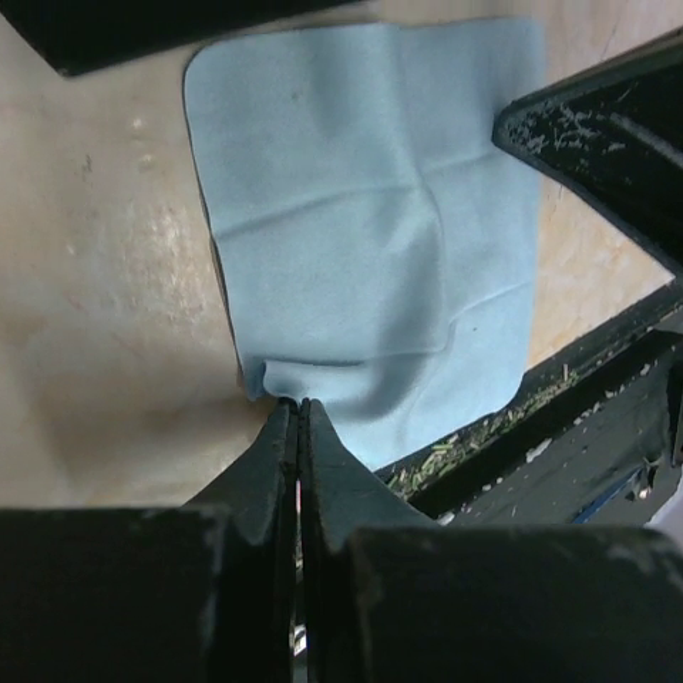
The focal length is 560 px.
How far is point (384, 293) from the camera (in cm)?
16.0
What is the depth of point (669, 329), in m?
0.317
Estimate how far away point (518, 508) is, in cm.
24.5
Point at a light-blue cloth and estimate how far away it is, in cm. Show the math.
Location: (373, 224)
Endpoints: (362, 26), (380, 465)
Span in pixels = √((380 − 362)² + (465 − 26)²) = 439 px
True span ≈ 12.7 cm
Depth = focal length × true span ÷ span in pixels = 560 × 12.7 ÷ 439 = 16.2 cm
